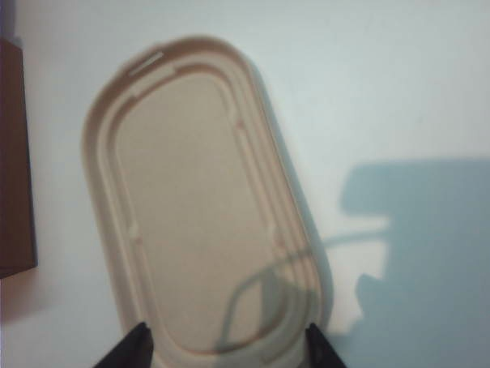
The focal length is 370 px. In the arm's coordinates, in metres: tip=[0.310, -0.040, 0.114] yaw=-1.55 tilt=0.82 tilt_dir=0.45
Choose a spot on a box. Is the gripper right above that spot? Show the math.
Box: pixel (12, 162)
Spot straight below the gripper: (318, 305)
Gap right in the picture ≈ -0.227 m
Gap up in the picture ≈ 0.087 m
Picture right, in the arm's axes = (cos(yaw), sin(yaw)) = (cos(-1.55), sin(-1.55)) = (0.021, -1.000)
Picture up, in the arm's axes = (-sin(yaw), cos(yaw)) = (1.000, 0.021)
Move = gap right · picture right + gap up · picture up = -0.227 · (0.021, -1.000) + 0.087 · (1.000, 0.021) = (0.082, 0.229) m
Goal = tip + move = (0.310, -0.040) + (0.082, 0.229) = (0.392, 0.189) m
Distance to move = √(0.082² + 0.229²) = 0.243 m
Lined up (within 0.02 m)? 0.243 ≥ 0.02, so no
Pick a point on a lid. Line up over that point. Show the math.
Lid: pixel (202, 203)
Spot straight below the gripper: (318, 305)
Gap right in the picture ≈ -0.069 m
Gap up in the picture ≈ 0.050 m
Picture right, in the arm's axes = (cos(yaw), sin(yaw)) = (cos(-1.55), sin(-1.55)) = (0.021, -1.000)
Picture up, in the arm's axes = (-sin(yaw), cos(yaw)) = (1.000, 0.021)
Move = gap right · picture right + gap up · picture up = -0.069 · (0.021, -1.000) + 0.050 · (1.000, 0.021) = (0.049, 0.070) m
Goal = tip + move = (0.310, -0.040) + (0.049, 0.070) = (0.359, 0.030) m
Distance to move = √(0.049² + 0.070²) = 0.085 m
Lined up already (within 0.02 m)? 0.085 ≥ 0.02, so no
